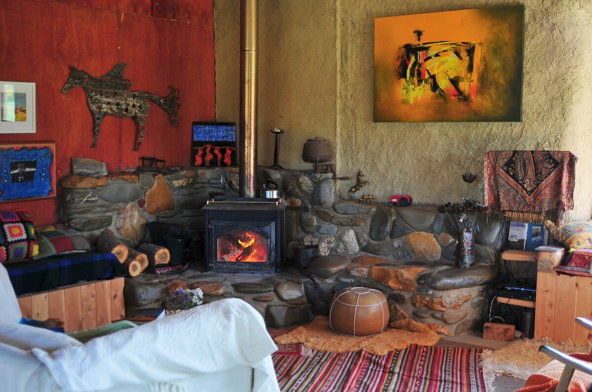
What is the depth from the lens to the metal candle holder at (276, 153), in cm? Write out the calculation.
Opposite edges: (276, 127), (276, 169)
Real size parallel to the image plane ≈ 40.1 cm
Size in pixels = 169 - 127 = 42 px
Focal length ≈ 570 px
Distance from the camera = focal length · real size / size in pixels = 570 · 40.1 / 42 = 544.2 cm
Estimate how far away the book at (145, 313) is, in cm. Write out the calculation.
Opposite edges: (127, 314), (164, 314)
Real size parallel to the image plane ≈ 20.1 cm
Size in pixels = 164 - 127 = 37 px
Distance from the camera = focal length · real size / size in pixels = 570 · 20.1 / 37 = 309.6 cm
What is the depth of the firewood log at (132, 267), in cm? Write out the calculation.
Opposite edges: (132, 258), (132, 277)
Real size parallel to the image plane ≈ 15.0 cm
Size in pixels = 277 - 258 = 19 px
Distance from the camera = focal length · real size / size in pixels = 570 · 15.0 / 19 = 450.0 cm
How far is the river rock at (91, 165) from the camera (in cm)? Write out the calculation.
Opposite edges: (70, 165), (107, 169)
Real size parallel to the image plane ≈ 31.3 cm
Size in pixels = √((107 - 70)² + (169 - 165)²) = 37 px
Distance from the camera = focal length · real size / size in pixels = 570 · 31.3 / 37 = 482.2 cm
